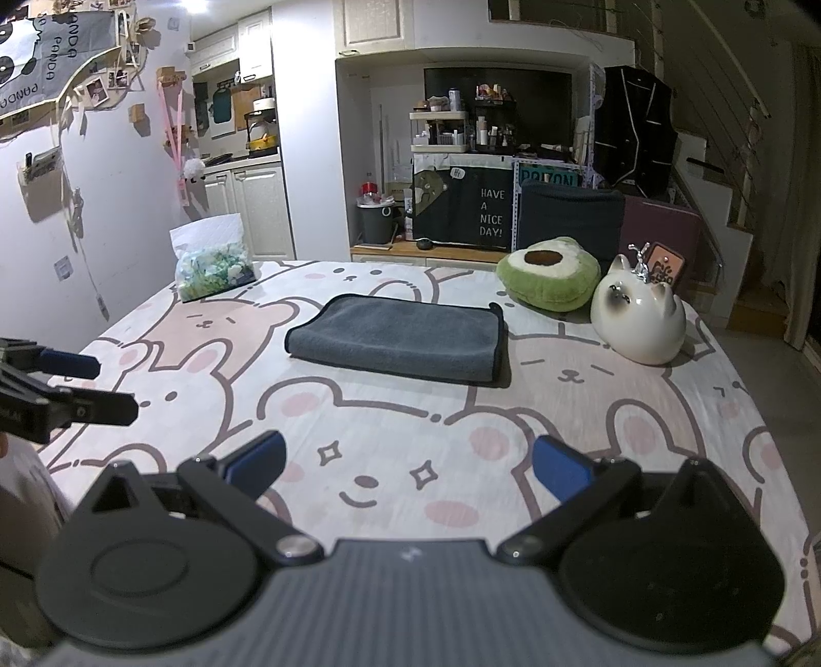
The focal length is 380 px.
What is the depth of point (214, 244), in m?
0.732
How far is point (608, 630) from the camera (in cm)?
3.5
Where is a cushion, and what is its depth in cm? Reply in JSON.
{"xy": [554, 274], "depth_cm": 56.3}
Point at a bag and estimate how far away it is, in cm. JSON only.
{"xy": [215, 262], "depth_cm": 72.6}
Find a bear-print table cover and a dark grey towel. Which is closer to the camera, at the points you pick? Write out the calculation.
Bear-print table cover: at (386, 454), depth ~ 38.4 cm
Dark grey towel: at (431, 341), depth ~ 53.2 cm
Depths: 38.4 < 53.2
Answer: bear-print table cover
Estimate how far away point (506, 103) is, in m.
1.792
